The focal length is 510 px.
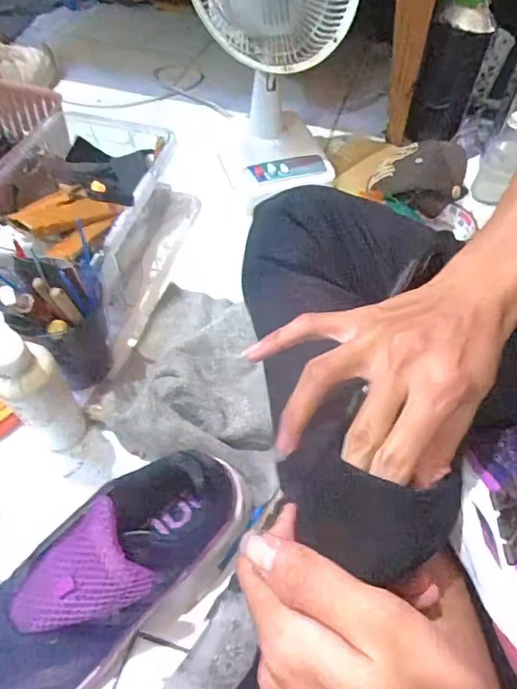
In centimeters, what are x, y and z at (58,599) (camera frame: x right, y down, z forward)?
(-13.5, 17.1, 35.4)

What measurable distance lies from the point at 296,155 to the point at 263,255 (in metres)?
0.338

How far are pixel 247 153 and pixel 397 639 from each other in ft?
2.131

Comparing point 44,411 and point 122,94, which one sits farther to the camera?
point 122,94

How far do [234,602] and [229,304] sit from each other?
312 millimetres

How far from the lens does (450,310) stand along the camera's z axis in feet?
0.924

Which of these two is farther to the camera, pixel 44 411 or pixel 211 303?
pixel 211 303

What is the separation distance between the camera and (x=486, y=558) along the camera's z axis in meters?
0.282

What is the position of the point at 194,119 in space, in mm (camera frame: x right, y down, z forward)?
(-104, -370, 825)

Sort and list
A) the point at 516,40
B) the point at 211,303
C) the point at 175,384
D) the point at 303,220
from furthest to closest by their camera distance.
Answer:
the point at 516,40
the point at 211,303
the point at 175,384
the point at 303,220

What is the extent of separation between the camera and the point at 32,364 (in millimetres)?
398

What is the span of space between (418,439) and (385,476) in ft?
0.080

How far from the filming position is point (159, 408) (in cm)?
46.9

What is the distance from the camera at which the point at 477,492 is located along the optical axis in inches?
11.68

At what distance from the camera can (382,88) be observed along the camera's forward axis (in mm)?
903

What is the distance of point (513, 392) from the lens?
1.173ft

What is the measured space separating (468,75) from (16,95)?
2.097 feet

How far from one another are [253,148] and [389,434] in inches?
22.34

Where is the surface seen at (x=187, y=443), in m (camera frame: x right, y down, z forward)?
(-0.065, 0.090, 0.469)

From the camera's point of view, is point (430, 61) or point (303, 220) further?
point (430, 61)

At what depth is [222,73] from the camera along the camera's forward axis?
2.807 ft

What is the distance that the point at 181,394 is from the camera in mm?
482

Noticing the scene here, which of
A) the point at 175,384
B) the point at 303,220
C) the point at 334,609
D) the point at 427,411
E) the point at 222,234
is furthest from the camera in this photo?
the point at 222,234
